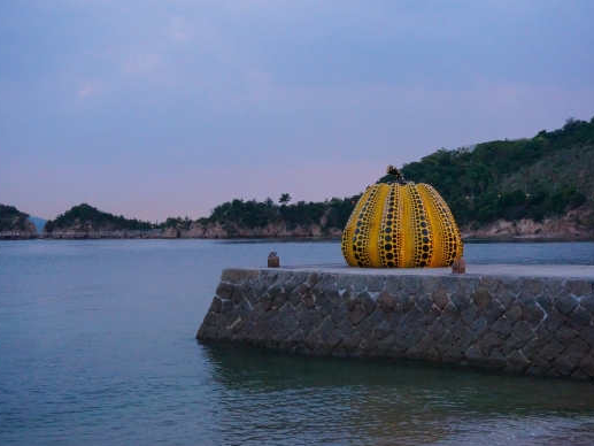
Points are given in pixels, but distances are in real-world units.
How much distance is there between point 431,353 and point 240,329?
4960 millimetres

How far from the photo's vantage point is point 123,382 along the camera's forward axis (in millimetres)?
16087

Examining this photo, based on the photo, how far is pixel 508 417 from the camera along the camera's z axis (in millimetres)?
12425

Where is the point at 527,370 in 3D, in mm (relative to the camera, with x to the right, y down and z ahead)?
(4004, 2561, 14756)

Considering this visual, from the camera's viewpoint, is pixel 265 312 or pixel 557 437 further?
pixel 265 312

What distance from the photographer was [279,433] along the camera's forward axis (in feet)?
39.3

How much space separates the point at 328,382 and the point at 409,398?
1904 mm

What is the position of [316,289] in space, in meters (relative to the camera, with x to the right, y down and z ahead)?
(0.41, 1.38, 17.74)

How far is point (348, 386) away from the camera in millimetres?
14828

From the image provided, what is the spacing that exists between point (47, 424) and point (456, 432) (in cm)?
607

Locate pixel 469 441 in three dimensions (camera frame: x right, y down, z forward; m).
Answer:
(2.28, 2.90, 11.27)

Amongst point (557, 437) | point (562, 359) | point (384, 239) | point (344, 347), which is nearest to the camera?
point (557, 437)

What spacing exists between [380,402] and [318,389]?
1.48 m

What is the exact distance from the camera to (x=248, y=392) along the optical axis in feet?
48.9

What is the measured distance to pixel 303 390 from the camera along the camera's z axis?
1478 cm

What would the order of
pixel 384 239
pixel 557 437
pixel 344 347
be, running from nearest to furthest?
pixel 557 437
pixel 344 347
pixel 384 239

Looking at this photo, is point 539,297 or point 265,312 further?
point 265,312

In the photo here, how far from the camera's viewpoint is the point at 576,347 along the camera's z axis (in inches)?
563

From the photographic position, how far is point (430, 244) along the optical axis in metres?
20.3

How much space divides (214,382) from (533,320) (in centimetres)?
587

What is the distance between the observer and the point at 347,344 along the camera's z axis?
17003 mm

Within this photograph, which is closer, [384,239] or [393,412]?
[393,412]

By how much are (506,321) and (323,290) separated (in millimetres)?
4072
